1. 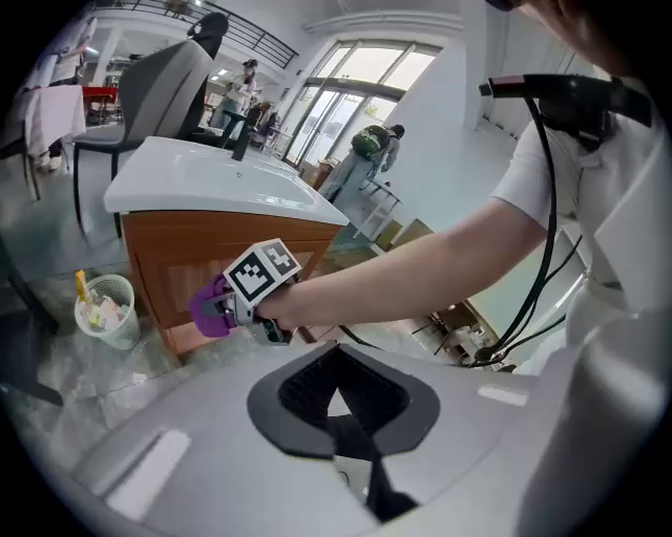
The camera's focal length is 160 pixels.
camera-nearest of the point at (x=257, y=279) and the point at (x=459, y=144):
the point at (x=257, y=279)
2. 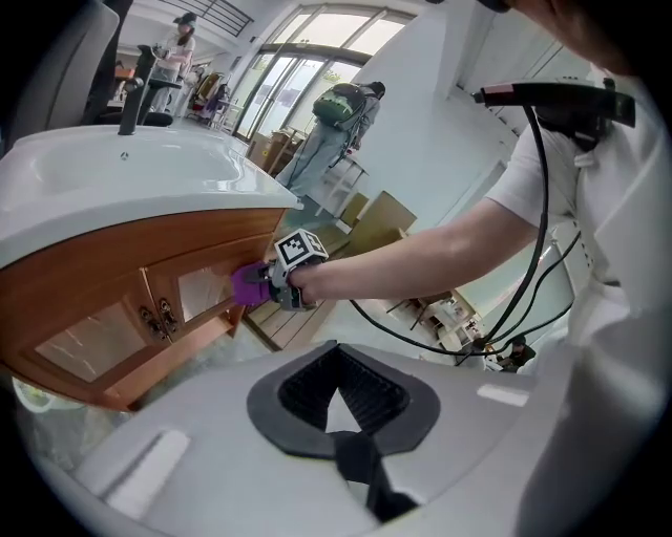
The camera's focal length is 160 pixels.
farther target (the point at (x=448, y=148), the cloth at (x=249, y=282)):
the point at (x=448, y=148)
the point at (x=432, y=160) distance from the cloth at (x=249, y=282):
2.653 m
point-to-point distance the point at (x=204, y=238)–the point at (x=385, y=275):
0.292 m
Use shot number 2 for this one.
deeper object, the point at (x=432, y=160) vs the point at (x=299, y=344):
the point at (x=432, y=160)
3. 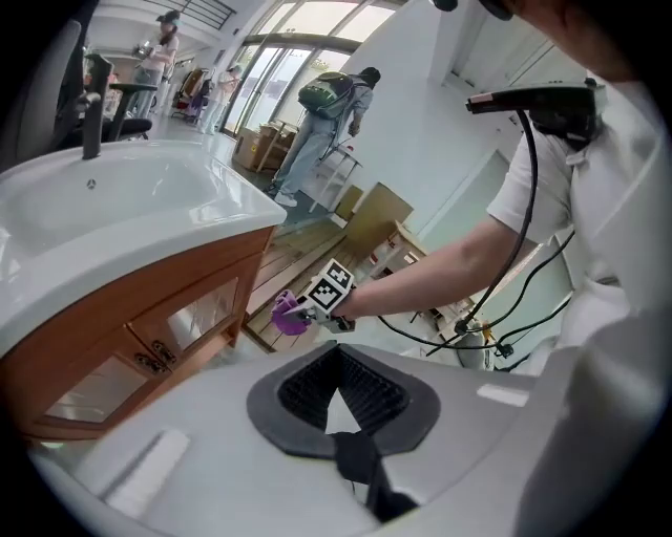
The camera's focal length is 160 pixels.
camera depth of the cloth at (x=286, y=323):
0.382 m
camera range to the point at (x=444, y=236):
2.100 m
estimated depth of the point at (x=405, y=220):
2.151 m
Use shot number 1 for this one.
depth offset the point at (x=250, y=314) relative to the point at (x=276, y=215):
-0.134 m
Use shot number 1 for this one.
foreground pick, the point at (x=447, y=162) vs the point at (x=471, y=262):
the point at (x=471, y=262)
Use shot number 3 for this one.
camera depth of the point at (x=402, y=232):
1.650 m
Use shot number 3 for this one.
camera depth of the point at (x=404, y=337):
1.631 m
